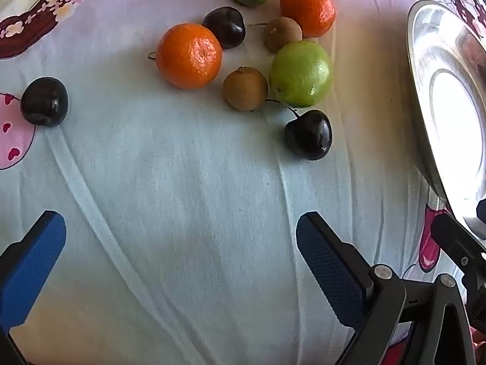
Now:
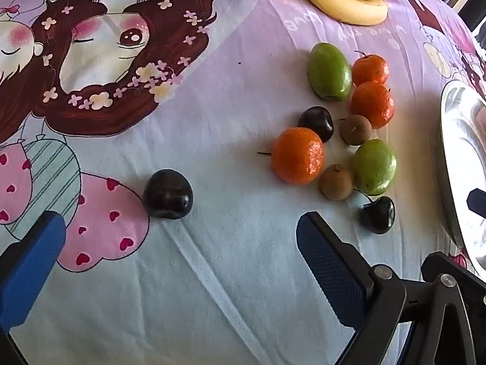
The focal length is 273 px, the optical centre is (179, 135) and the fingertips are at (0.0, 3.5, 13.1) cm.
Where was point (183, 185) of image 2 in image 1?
[58, 90]
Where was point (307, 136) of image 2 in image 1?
[194, 31]
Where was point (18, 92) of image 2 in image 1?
out of view
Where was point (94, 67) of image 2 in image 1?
[13, 2]
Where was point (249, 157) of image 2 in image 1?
[139, 63]
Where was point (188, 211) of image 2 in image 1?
[61, 117]
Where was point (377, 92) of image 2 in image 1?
out of view
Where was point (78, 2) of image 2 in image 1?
out of view
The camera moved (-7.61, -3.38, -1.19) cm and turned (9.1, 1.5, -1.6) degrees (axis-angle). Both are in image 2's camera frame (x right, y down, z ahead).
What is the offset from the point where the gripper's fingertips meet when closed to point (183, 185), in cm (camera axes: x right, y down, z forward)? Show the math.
Same point in image 1: (58, 90)
Lens distortion: too large to triangulate
Estimated depth ≈ 15.2 cm
Right of the camera = (x − centre x) × depth / focal length = (183 − 179) × 15.2 / 273 = 0.2 cm
Down from the camera = (y − centre y) × depth / focal length = (185 − 135) × 15.2 / 273 = 2.8 cm
Offset = (right, down, depth) − fingertips = (0.2, 2.8, 15.2) − (0.0, 3.5, 13.1) = (0.2, -0.7, 2.1) cm
Between the fingers? no
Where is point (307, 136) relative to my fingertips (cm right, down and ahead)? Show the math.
Same point in image 1: (194, 31)
Lens distortion: too large to triangulate
Estimated depth ≈ 15.8 cm
Right of the camera ≈ 8.0 cm
Down from the camera ≈ 0.0 cm
Offset = (right, down, depth) − fingertips = (8.0, 0.0, 15.8) − (0.0, 3.5, 13.1) = (8.0, -3.5, 2.7) cm
Between the fingers? no
